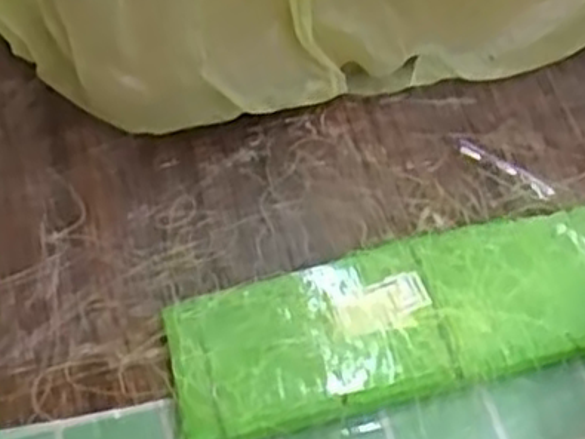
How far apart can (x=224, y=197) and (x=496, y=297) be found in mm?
114

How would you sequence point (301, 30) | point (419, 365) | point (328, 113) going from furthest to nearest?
point (328, 113) → point (301, 30) → point (419, 365)

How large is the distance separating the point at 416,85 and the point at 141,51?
0.128 metres

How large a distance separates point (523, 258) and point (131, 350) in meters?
0.151

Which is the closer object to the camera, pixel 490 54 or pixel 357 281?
pixel 357 281

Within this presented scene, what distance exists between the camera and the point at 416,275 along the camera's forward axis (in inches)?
13.71

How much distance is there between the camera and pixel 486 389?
1.106ft

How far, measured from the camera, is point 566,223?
364 millimetres

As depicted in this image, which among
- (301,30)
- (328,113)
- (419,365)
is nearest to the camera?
(419,365)

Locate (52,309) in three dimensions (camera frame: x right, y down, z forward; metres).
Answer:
(-0.091, 0.034, 0.349)

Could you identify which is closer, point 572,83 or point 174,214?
point 174,214

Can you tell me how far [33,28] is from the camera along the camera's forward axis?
1.182 ft

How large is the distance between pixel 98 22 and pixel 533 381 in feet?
0.671

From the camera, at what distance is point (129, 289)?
1.166 ft

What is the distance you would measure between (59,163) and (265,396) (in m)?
0.137

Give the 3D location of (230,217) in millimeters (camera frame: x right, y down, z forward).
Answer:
(-25, -1, 373)

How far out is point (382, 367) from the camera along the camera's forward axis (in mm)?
327

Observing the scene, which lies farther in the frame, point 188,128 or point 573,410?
point 188,128

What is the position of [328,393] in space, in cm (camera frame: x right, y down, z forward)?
(1.2, 5.9, 32.1)

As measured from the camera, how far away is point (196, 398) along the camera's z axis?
322 mm

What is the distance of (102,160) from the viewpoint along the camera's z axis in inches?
15.10

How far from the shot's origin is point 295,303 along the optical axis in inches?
13.34
